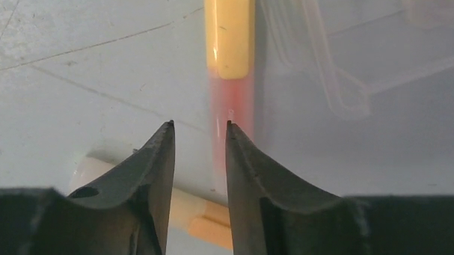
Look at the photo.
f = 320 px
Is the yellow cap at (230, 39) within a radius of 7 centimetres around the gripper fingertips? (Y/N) Y
